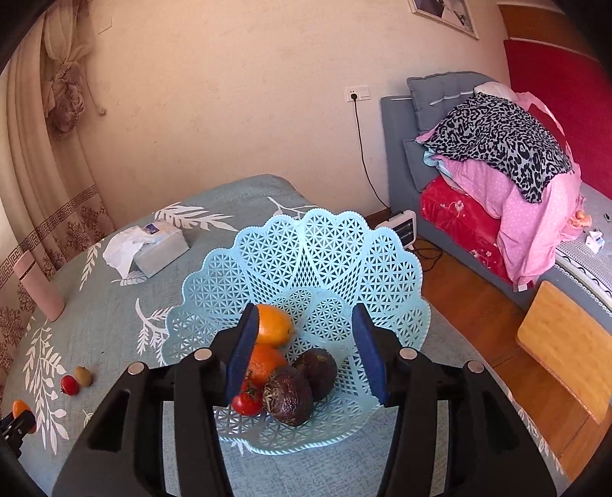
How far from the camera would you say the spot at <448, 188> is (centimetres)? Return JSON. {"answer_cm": 110.7}
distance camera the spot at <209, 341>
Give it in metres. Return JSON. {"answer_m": 0.197}
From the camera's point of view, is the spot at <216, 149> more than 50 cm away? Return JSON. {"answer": true}
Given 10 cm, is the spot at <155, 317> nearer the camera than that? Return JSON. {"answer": false}
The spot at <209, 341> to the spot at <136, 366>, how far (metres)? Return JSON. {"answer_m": 0.145}
